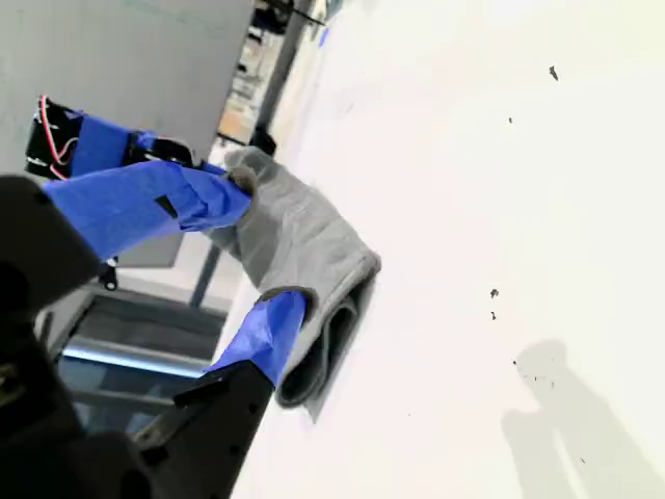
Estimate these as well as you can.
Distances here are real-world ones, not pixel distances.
Measure point 520,17 to point 402,317, straight line. No need to be exact.
Answer: 159 millimeters
What's the z-distance of point 444,231 from the camera? No need to be exact.
Answer: 230 millimeters
What is the depth value of point 416,198? No need to be exact.
Answer: 269 millimeters
hey which is further back, point 519,216 or point 402,317
Answer: point 402,317
I'm wondering how far point 416,198 is from point 444,231. No need to be exact.
Answer: 45 millimeters
Can you tell how far point 472,435 is from the camera? No need to be exact.
Answer: 168 millimeters
Find the distance between point 520,17 and the camera. No need to be exact.
Answer: 232 millimeters
Estimate how far from the lens point 491,206 is. No need to be exact.
Answer: 203 millimeters
